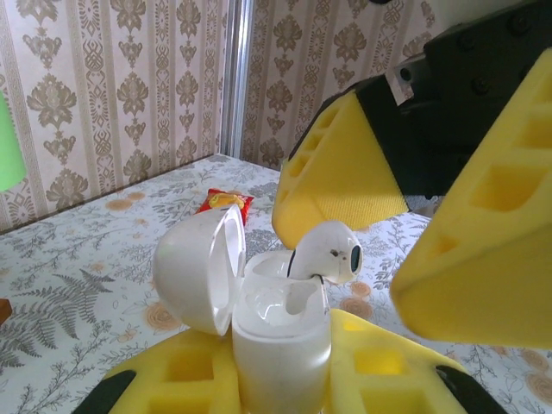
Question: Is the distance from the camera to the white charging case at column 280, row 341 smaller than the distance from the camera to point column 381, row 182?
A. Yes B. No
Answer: A. Yes

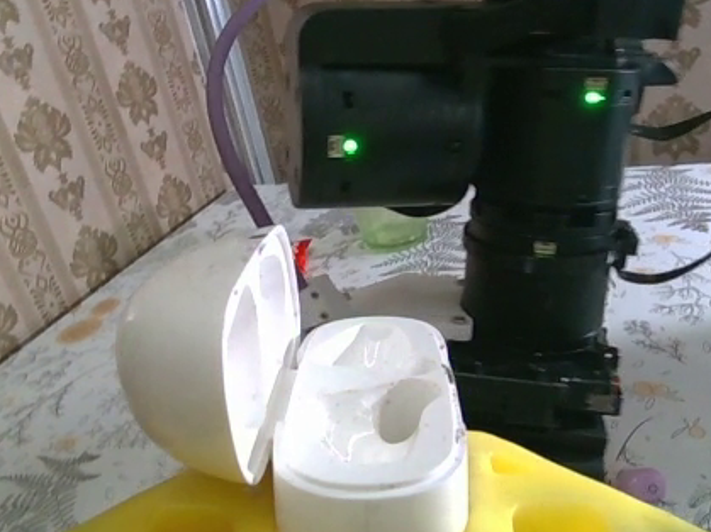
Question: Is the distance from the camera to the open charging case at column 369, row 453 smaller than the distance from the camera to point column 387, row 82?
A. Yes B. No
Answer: A. Yes

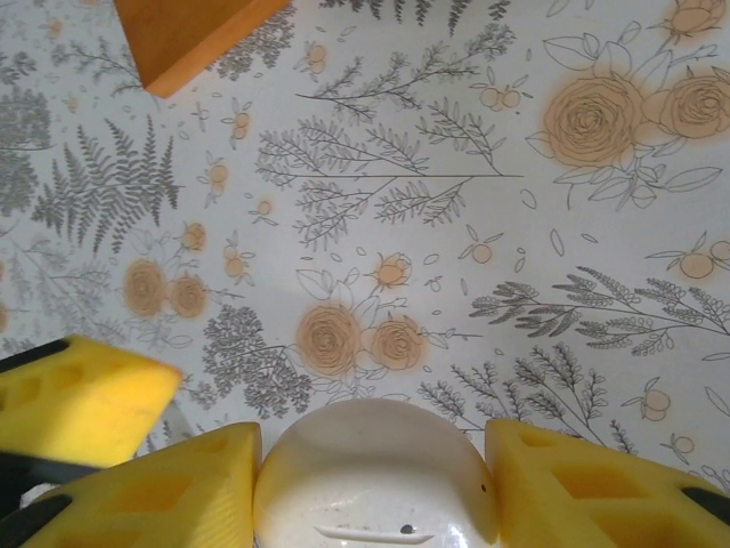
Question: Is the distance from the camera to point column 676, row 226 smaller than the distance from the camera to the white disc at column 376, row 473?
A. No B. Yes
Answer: A. No

